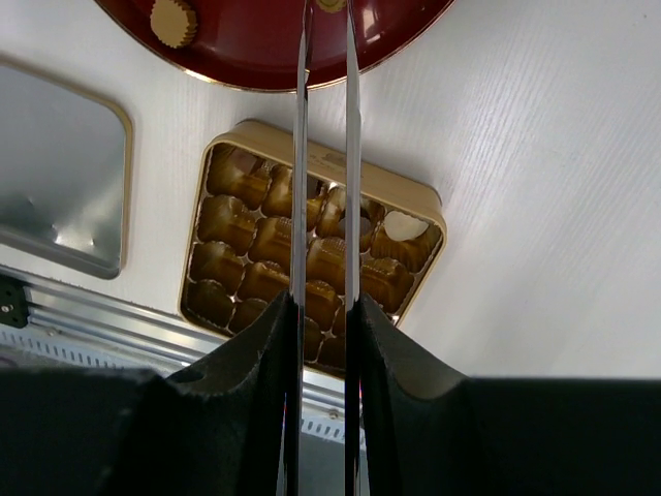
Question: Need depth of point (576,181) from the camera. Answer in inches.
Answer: Approx. 11.9 in.

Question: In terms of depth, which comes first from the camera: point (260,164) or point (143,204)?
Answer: Point (260,164).

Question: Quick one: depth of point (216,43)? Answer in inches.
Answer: Approx. 11.4 in.

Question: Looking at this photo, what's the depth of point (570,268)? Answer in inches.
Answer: Approx. 13.4 in.

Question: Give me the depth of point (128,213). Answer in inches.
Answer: Approx. 14.9 in.

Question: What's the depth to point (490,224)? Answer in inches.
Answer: Approx. 13.0 in.

